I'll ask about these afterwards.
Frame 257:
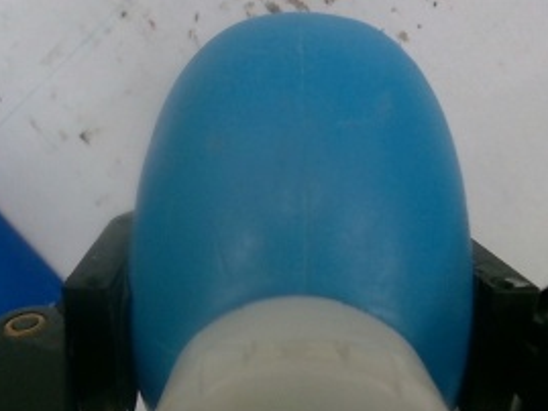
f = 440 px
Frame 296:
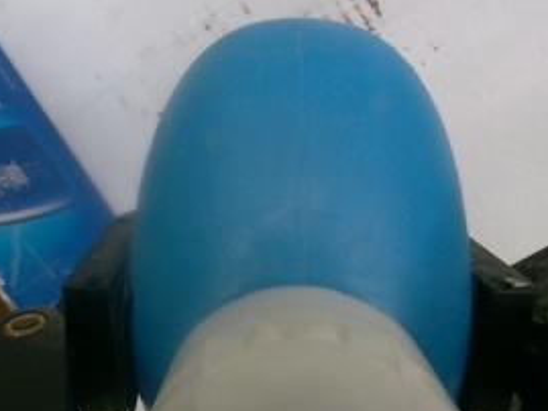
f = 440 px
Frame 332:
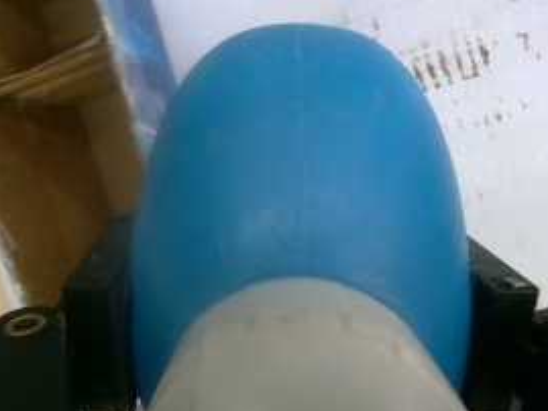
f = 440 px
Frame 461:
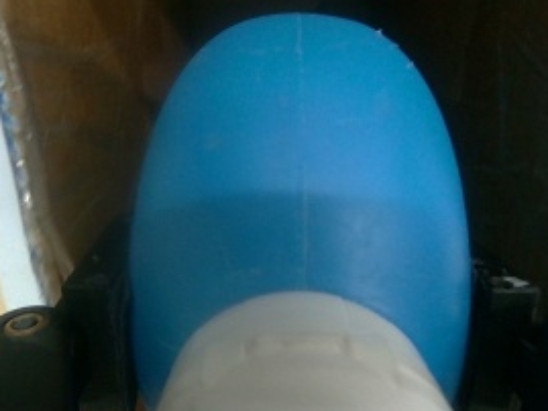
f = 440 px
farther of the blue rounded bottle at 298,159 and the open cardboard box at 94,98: the open cardboard box
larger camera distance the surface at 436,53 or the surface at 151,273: the surface at 436,53
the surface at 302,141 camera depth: 2.9 inches
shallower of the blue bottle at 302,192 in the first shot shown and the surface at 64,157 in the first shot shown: the blue bottle at 302,192 in the first shot shown
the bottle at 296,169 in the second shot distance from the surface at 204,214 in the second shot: 0.7 inches
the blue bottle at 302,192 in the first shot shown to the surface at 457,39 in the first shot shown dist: 8.8 inches
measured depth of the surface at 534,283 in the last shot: 3.2 inches
